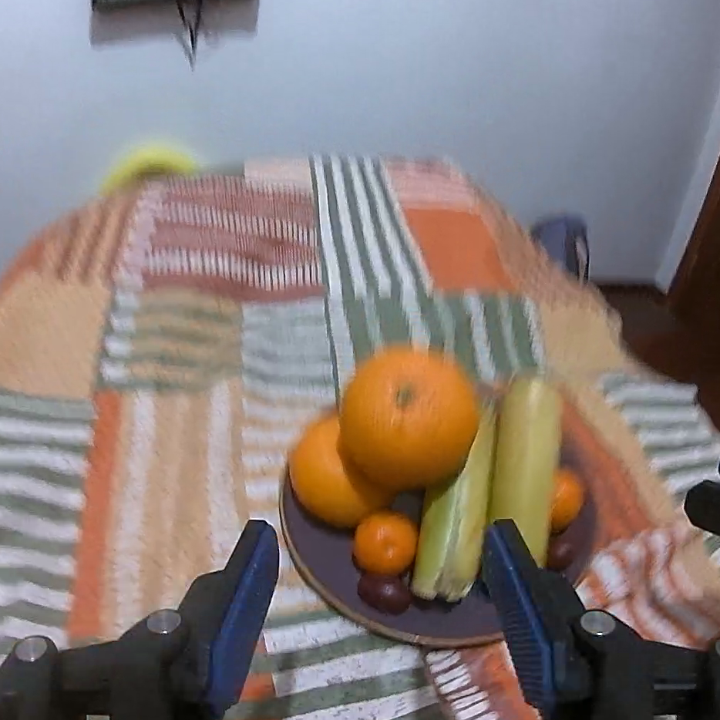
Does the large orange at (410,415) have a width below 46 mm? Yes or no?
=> No
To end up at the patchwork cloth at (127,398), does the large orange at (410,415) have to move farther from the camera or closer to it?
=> Farther
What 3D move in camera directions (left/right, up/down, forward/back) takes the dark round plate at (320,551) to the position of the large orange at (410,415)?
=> 46 mm right, 74 mm up, 38 mm back
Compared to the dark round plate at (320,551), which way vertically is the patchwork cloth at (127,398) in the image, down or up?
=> Up
